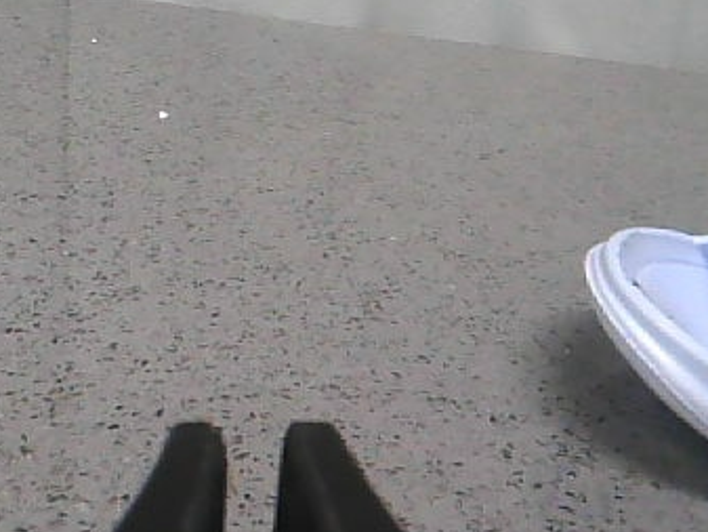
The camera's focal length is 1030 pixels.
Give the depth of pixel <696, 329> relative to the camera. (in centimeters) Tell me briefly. Around 27.1 cm.
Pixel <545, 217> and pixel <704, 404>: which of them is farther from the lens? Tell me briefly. Pixel <545, 217> is further away.
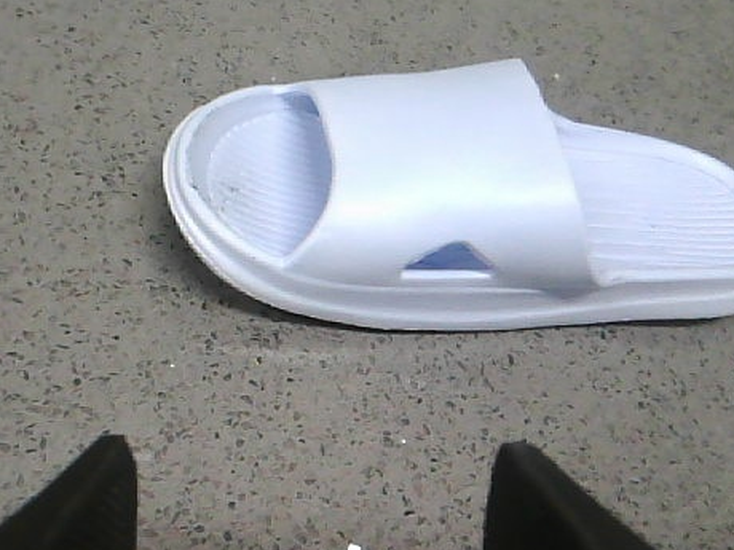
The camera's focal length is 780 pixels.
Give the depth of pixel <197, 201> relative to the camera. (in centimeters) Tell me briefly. Around 22.8 cm.
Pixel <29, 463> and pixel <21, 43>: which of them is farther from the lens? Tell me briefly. Pixel <21, 43> is further away.
